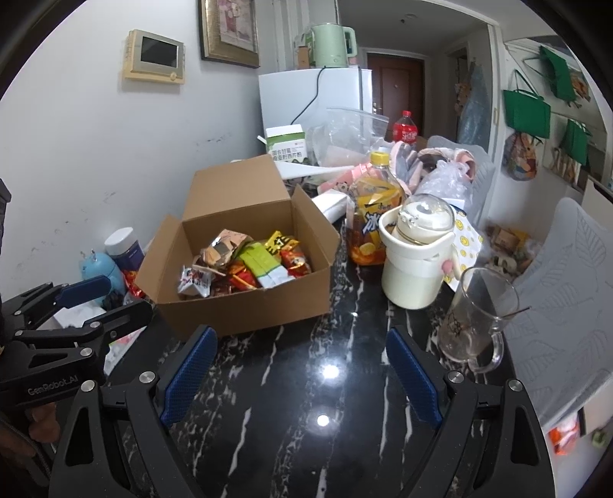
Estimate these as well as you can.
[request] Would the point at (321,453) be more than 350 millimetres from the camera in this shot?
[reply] Nope.
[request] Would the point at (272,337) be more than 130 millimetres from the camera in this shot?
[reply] Yep.
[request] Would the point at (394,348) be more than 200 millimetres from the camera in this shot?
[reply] Nope.
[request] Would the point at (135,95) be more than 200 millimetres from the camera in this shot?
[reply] Yep.
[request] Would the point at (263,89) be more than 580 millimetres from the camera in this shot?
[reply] Yep.
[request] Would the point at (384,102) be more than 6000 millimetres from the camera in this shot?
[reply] Nope.
